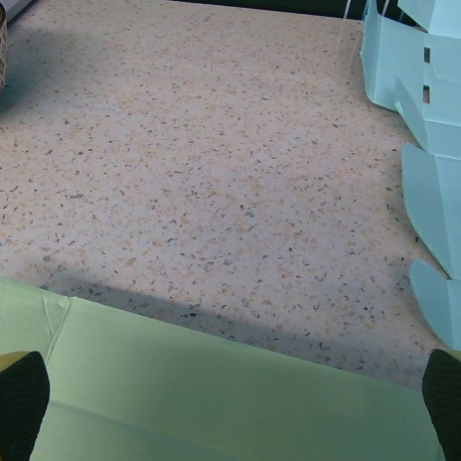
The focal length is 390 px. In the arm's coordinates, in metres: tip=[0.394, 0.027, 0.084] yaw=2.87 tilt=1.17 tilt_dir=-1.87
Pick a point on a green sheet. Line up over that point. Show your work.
Green sheet: pixel (209, 392)
Where the gripper would land: (226, 430)
Offset right in the image ≈ -0.008 m
Offset up in the image ≈ 0.012 m
Image right, in the arm's axes = (cos(yaw), sin(yaw)) = (cos(2.87), sin(2.87)) = (-0.963, 0.268)
Image up, in the arm's axes = (-sin(yaw), cos(yaw)) = (-0.268, -0.963)
Move = offset right · image right + offset up · image up = -0.008 · (-0.963, 0.268) + 0.012 · (-0.268, -0.963) = (0.004, -0.014) m
New position = tip + move = (0.394, 0.027) + (0.004, -0.014) = (0.398, 0.013) m
Distance to move = √(0.004² + (-0.014)²) = 0.015 m
Lined up before the move (within 0.02 m)? 0.015 < 0.02, so yes
